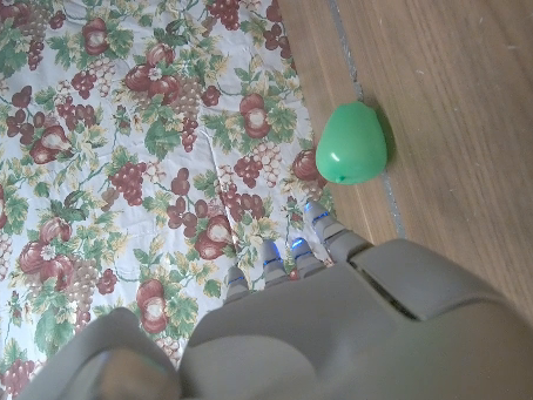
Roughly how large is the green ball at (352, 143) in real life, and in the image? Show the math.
Physical size ≈ 6.2 cm
Opposite edges: (318, 143), (385, 143)
Size in pixels = 385 - 318 = 67 px
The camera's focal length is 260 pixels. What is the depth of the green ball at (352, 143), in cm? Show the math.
Depth = focal length × physical size / size in pixels = 260 × 6.2 / 67 = 24.1 cm
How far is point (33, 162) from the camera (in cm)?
57.1
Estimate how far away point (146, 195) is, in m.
0.549
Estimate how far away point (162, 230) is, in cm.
53.7
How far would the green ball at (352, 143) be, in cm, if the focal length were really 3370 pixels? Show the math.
Depth = focal length × physical size / size in pixels = 3370 × 6.2 / 67 = 311.9 cm
